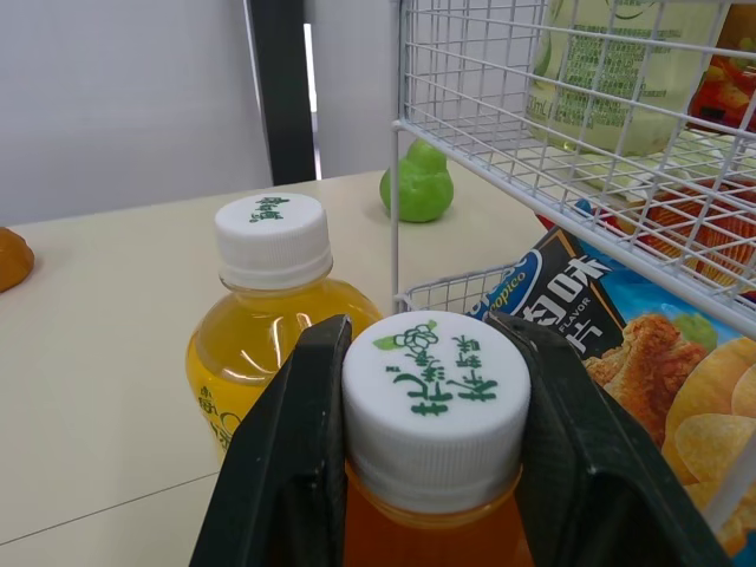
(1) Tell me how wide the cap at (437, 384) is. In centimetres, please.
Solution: about 2.7 centimetres
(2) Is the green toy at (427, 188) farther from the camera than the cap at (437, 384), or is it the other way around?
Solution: the green toy
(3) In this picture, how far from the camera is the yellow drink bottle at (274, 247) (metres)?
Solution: about 0.111 metres
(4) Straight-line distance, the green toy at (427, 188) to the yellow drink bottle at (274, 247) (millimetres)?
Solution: about 349 millimetres
